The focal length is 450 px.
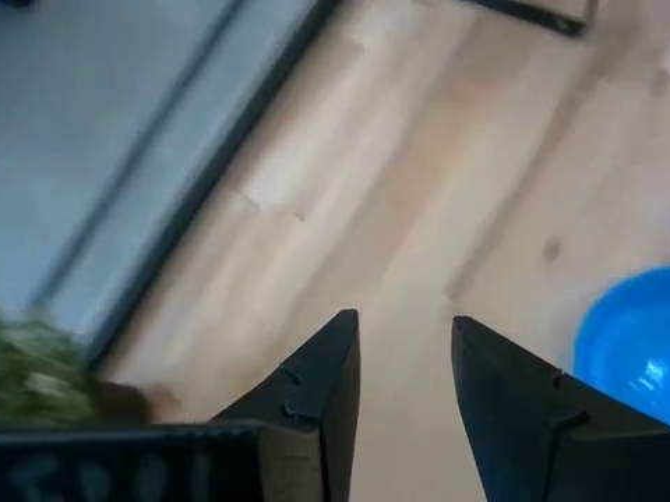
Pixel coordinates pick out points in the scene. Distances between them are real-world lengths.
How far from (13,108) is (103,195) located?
0.72 meters

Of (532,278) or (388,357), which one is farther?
(388,357)

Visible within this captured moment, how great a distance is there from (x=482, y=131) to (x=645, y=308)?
0.17 metres

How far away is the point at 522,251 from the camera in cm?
31.5

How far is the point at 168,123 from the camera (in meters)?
1.64

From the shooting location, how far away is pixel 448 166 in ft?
1.15

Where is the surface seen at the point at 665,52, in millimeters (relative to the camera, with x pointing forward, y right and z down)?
(309, 239, -144)

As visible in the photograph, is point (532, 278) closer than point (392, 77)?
Yes

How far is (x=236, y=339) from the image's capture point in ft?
1.26

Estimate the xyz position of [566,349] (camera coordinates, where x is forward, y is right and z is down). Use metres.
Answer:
(0.290, 0.154, 0.066)

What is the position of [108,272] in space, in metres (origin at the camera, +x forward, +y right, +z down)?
(1.581, -0.765, 0.074)

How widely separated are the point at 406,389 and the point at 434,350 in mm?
35

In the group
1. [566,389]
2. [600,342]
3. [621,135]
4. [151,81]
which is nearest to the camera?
[566,389]

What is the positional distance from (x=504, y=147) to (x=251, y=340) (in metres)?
0.25

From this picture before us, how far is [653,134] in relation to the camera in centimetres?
29.9

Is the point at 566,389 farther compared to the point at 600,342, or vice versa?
the point at 600,342

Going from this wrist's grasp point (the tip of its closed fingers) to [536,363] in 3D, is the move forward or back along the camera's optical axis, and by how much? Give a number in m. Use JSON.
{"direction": "back", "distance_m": 0.032}

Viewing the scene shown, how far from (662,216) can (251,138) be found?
0.34 m

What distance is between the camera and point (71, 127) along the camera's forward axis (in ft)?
5.97

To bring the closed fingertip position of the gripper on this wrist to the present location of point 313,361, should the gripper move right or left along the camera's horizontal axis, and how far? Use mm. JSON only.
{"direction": "left", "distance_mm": 22}

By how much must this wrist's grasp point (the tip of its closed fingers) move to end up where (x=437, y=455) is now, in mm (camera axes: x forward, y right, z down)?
(197, 53, 121)

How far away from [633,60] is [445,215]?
17.7cm

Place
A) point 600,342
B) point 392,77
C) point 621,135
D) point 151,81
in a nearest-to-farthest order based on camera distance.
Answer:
1. point 600,342
2. point 621,135
3. point 392,77
4. point 151,81

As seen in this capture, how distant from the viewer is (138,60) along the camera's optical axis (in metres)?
1.77

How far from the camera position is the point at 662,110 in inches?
11.83

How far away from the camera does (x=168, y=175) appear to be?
5.189 feet

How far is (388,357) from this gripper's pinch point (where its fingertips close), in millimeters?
234
